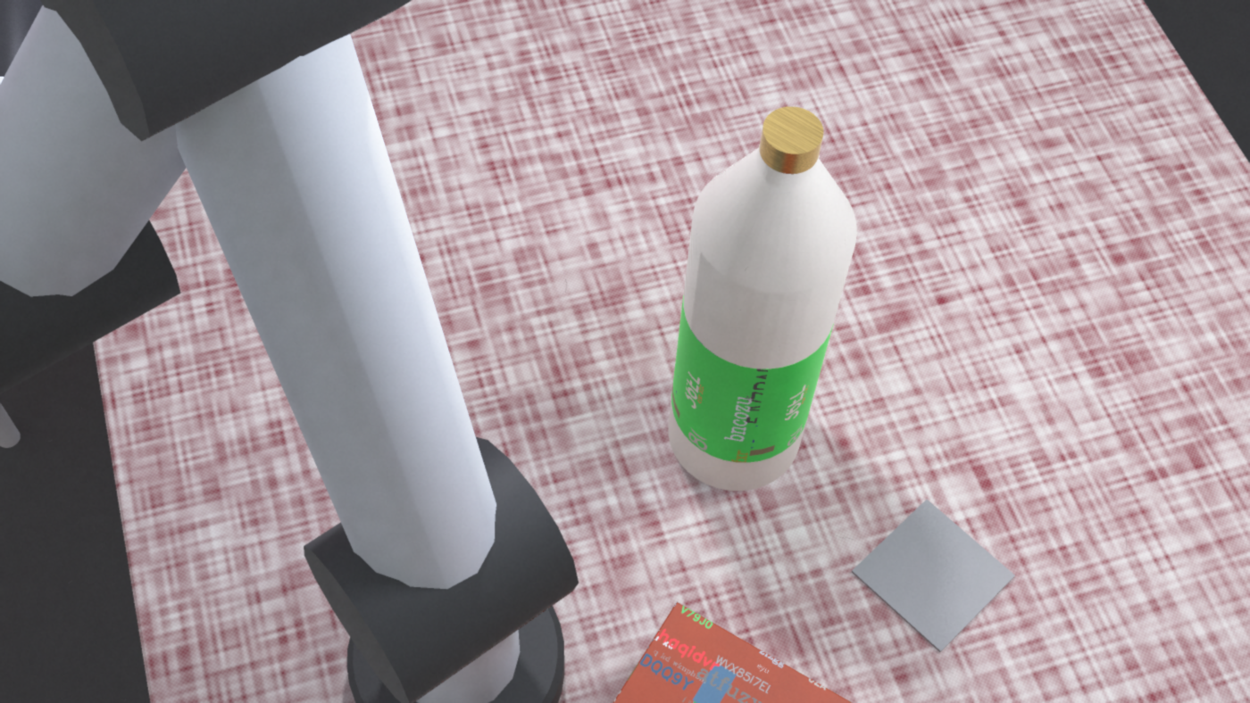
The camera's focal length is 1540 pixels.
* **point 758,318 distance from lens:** 82.3 cm
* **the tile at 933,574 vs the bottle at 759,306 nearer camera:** the bottle
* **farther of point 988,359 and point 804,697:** point 988,359
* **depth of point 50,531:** 187.2 cm
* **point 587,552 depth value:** 97.3 cm
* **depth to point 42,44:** 54.7 cm
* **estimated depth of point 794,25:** 121.2 cm
